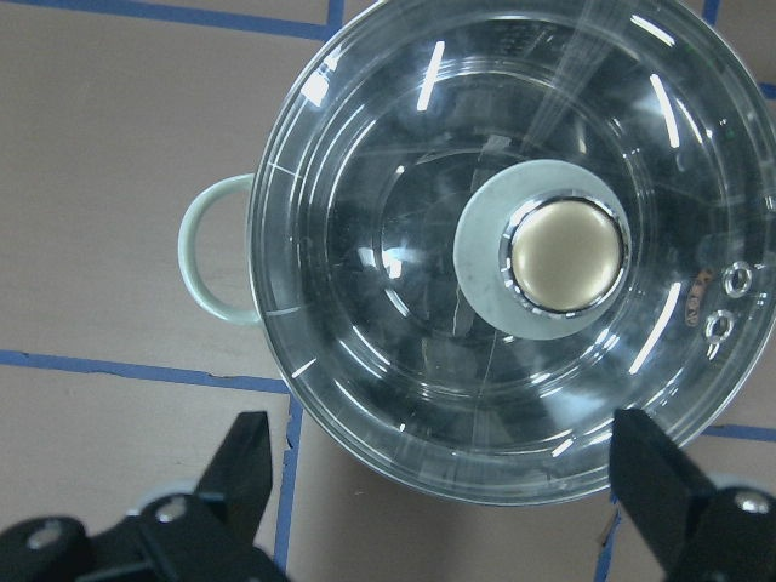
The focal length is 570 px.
[request] To line the hand up with the pot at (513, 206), how far left or right, and how far up or down?
[reply] 0.029 m right, 0.057 m up
[request] What advance is still needed to bring the fingertips level with the pot?
[reply] 0.062 m
